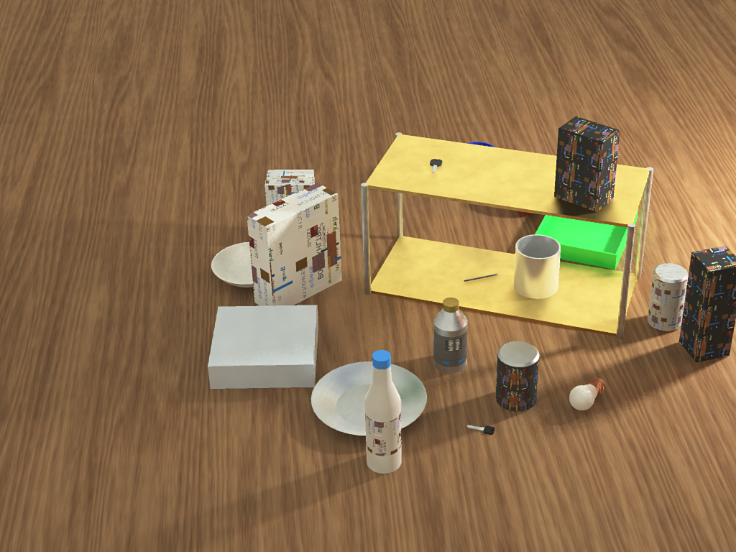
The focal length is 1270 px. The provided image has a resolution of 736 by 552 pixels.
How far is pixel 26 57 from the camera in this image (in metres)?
3.63

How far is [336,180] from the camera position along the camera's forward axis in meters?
3.01

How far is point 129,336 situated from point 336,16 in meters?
1.63

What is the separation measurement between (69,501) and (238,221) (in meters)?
0.91

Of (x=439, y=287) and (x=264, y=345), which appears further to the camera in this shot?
(x=439, y=287)

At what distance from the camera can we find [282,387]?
2370mm

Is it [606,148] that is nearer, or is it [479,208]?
[606,148]

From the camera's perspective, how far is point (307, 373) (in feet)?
7.71

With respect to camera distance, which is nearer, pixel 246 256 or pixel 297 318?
pixel 297 318

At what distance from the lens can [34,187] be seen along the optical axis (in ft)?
9.88

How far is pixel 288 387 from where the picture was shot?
236.8cm

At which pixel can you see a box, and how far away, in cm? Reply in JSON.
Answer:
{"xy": [295, 246], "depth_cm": 251.9}

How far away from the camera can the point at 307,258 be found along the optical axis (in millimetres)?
2558

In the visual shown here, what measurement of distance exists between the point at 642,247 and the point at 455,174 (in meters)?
0.42

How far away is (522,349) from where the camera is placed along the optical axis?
2.27 metres

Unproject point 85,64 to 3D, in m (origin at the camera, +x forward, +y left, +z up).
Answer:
(3.581, 0.796, 0.596)

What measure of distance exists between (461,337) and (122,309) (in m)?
0.71

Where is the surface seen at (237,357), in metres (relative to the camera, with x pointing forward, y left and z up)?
(2.360, 0.242, -0.151)
